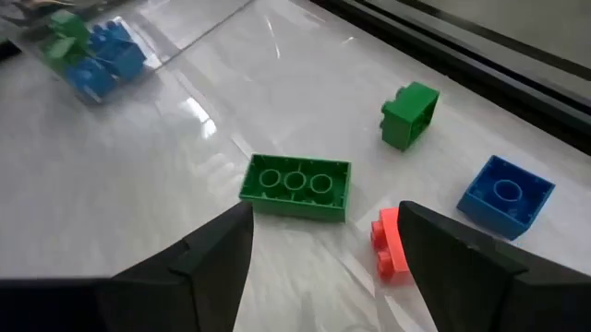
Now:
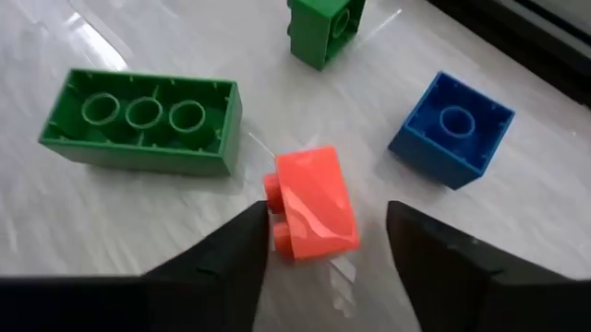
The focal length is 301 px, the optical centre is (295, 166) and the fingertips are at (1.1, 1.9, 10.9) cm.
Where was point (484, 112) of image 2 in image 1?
[529, 184]
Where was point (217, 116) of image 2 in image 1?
[339, 183]
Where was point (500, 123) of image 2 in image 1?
[543, 192]
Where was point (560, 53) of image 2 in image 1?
out of view
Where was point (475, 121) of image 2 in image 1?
[522, 190]
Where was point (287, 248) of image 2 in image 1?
[389, 266]
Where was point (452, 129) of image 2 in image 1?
[503, 196]
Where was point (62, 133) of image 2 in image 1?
[250, 191]
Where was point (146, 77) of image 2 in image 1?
[295, 159]
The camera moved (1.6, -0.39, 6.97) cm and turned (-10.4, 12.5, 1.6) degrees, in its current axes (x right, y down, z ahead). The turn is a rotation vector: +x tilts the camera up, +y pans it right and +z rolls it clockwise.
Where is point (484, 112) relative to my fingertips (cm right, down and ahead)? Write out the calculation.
Match in image 1: (529, 184)
Lens distortion: small
With the camera's turn undone = (529, 184) rotated by (10.4, -12.5, -1.6) degrees = (438, 125)
Shift in x = 438 - 484 = -46 px
Pixels from centre = 438 - 295 = 143 px
Depth = (focal length * move right - pixels from centre * move ahead) / shift = (301 * 1.6 - 143 * 6.97) / (-46) = (481.6 - 996.71) / (-46) = -515.11 / (-46) = 11.2 cm
Right of the camera = (x - centre x) * depth / focal length = (484 - 295) * 11.2 / 301 = 7.0 cm
Down from the camera = (y - centre y) * depth / focal length = (112 - 166) * 11.2 / 301 = -2.0 cm
From the fingertips = (right, down, depth) - fingertips = (7.0, -2.0, 11.2) - (1.1, 1.9, 10.9) = (5.9, -3.9, 0.3) cm
Between the fingers? no
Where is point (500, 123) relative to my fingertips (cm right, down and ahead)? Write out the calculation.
Match in image 1: (543, 192)
Lens distortion: small
With the camera's turn undone = (543, 192) rotated by (10.4, -12.5, -1.6) degrees = (449, 132)
Shift in x = 449 - 500 = -51 px
Pixels from centre = 449 - 295 = 154 px
Depth = (focal length * move right - pixels from centre * move ahead) / shift = (301 * 1.6 - 154 * 6.97) / (-51) = (481.6 - 1073.38) / (-51) = -591.78 / (-51) = 11.6 cm
Right of the camera = (x - centre x) * depth / focal length = (500 - 295) * 11.6 / 301 = 7.9 cm
Down from the camera = (y - centre y) * depth / focal length = (123 - 166) * 11.6 / 301 = -1.7 cm
From the fingertips = (right, down, depth) - fingertips = (7.9, -1.7, 11.6) - (1.1, 1.9, 10.9) = (6.8, -3.6, 0.7) cm
Between the fingers? no
